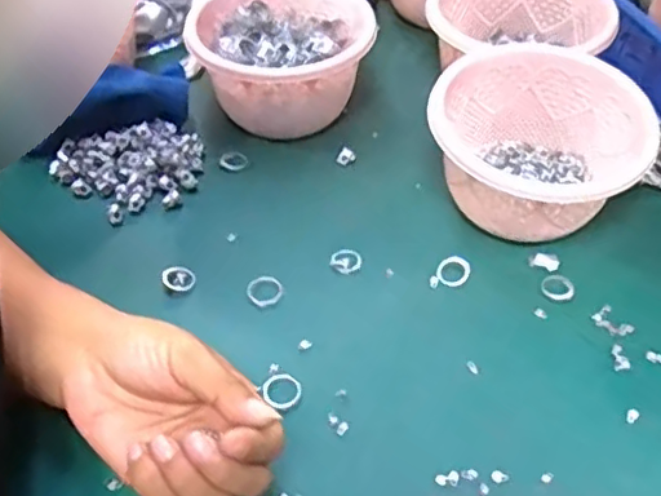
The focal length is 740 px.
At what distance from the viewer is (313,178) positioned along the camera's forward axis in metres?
0.60

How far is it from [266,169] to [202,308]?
0.15 metres

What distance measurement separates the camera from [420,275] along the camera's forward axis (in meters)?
0.53

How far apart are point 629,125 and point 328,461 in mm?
309

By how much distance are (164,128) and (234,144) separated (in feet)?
0.19

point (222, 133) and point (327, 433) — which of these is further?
point (222, 133)

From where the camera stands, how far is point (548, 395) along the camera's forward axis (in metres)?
0.46

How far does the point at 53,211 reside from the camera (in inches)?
22.41

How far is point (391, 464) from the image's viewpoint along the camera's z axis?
43.0cm

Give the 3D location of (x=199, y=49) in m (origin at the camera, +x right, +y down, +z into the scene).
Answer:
(-0.104, -0.158, 0.589)

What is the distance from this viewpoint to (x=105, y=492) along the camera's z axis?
418 millimetres

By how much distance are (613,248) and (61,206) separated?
1.365 ft

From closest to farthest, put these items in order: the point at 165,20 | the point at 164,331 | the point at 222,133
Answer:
the point at 164,331 → the point at 222,133 → the point at 165,20

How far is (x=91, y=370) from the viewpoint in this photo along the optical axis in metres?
0.39

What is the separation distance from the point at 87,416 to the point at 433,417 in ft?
0.66

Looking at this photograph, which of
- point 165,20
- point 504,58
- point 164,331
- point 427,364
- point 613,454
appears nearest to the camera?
point 164,331

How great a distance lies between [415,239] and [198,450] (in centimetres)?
25.5

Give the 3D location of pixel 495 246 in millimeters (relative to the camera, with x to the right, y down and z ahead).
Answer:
(120, -1, 543)

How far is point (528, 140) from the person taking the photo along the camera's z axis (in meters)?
0.59

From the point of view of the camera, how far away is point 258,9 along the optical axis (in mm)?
627

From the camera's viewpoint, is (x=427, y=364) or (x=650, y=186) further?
(x=650, y=186)

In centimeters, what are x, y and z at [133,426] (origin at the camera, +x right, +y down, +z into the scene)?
(-10.2, 9.3, 38.8)

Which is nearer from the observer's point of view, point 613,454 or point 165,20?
point 613,454
